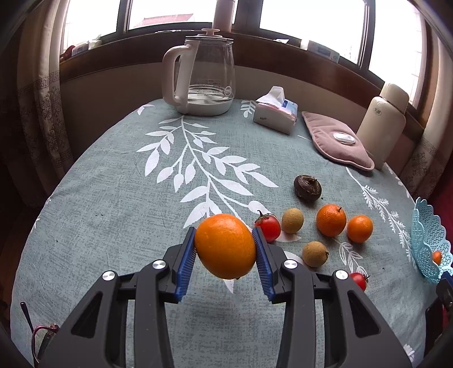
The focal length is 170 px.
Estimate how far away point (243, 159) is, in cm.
26.2
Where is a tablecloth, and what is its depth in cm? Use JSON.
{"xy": [113, 204], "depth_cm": 16.9}
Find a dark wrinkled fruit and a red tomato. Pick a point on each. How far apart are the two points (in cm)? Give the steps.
Dark wrinkled fruit: at (307, 188), depth ≈ 21.1 cm
Red tomato: at (268, 225), depth ≈ 16.2 cm
Offset across the image ≈ 7.5 cm
Depth offset = 21.1 − 16.2 = 4.9 cm
Total distance = √(offset across the image² + depth offset²) = √(7.5² + 4.9²) = 9.0 cm
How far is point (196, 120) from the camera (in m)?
0.34
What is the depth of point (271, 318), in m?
0.11
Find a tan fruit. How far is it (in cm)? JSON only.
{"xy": [292, 220], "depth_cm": 17.2}
